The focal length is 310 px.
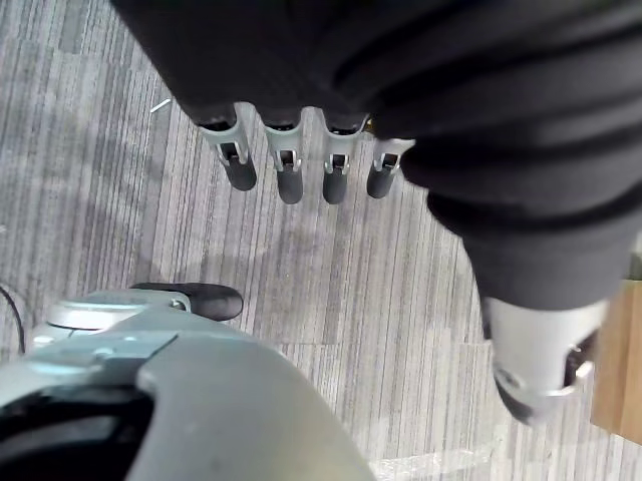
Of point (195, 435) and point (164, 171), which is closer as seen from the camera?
point (195, 435)

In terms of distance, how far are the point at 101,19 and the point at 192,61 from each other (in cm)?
68.1

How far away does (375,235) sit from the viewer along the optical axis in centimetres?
70.2

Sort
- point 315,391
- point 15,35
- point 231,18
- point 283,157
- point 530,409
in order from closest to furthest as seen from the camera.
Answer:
point 231,18
point 530,409
point 315,391
point 283,157
point 15,35

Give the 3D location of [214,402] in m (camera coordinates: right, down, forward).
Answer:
(-0.033, 0.043, 0.092)

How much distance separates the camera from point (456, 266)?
0.800m

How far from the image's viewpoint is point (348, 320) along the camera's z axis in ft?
2.270

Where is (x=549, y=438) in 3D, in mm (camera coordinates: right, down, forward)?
(723, 584, 1003)

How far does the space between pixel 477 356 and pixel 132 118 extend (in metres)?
0.956

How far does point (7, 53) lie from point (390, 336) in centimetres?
86.8

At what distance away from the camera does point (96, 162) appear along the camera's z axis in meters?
0.538

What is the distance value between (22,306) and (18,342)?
2.37 inches

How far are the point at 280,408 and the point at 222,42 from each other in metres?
0.097

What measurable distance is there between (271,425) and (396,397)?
0.754 meters

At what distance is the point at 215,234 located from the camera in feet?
1.941

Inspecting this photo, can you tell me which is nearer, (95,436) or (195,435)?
(195,435)

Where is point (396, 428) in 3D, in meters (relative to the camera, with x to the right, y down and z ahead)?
(0.174, 0.418, 0.766)

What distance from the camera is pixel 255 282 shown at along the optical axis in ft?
2.043

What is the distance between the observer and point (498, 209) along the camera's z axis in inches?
2.37

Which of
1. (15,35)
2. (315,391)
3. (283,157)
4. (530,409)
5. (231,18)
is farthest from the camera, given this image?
(15,35)

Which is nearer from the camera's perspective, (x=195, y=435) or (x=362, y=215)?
(x=195, y=435)

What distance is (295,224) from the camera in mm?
638

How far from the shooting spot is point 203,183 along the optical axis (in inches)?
23.04
